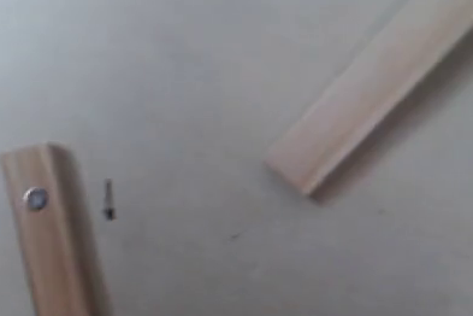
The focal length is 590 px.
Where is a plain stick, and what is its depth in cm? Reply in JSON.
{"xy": [401, 68], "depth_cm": 17.0}
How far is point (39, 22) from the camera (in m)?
0.196
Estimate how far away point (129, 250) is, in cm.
19.1
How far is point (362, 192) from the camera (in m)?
0.177
